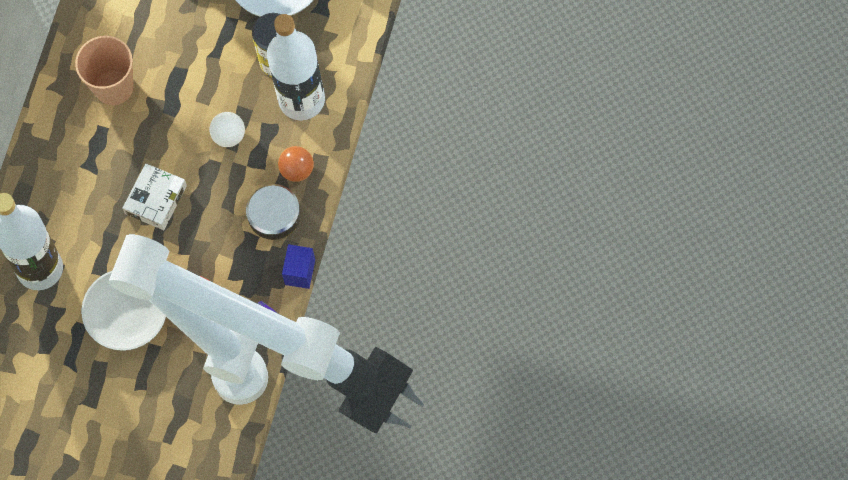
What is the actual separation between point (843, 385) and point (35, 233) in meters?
1.75

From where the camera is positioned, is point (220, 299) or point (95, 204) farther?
point (95, 204)

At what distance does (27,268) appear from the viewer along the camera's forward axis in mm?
4226

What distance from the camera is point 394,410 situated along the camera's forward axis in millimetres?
5191

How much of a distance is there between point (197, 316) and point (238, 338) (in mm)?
149

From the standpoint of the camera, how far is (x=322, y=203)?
14.283 feet

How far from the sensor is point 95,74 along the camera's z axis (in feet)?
14.52

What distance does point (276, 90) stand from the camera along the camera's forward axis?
14.217 feet

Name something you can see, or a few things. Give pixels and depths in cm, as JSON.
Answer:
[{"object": "block", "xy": [298, 266], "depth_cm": 426.2}, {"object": "bottle", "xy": [295, 71], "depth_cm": 422.3}]

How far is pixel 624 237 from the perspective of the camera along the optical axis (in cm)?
528.7

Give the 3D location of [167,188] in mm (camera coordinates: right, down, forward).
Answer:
(-410, -82, 4343)

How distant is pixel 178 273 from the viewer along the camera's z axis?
12.644 ft

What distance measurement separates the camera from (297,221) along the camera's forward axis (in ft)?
14.19

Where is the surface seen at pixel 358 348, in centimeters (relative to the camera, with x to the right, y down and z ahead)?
(-12.6, 20.9, 523.6)

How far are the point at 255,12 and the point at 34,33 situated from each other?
932mm

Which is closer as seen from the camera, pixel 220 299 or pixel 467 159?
pixel 220 299

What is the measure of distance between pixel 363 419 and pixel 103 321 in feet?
1.68

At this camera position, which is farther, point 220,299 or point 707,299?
point 707,299
